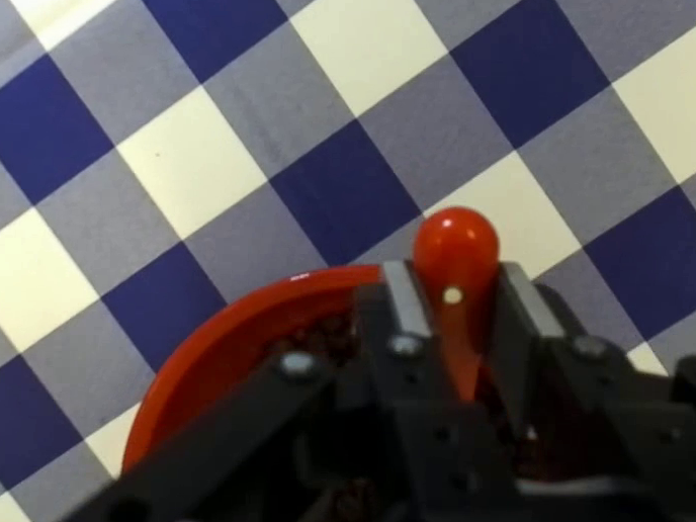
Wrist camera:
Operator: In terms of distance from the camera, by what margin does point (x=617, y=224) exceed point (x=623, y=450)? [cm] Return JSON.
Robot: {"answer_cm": 17.5}
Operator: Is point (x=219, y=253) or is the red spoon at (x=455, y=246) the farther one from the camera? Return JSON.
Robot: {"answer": "point (x=219, y=253)"}
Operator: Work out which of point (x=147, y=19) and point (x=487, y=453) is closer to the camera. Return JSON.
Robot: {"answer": "point (x=487, y=453)"}
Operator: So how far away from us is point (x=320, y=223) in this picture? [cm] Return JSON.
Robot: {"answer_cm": 27.9}
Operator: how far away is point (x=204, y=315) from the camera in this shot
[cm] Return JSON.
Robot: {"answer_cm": 28.6}
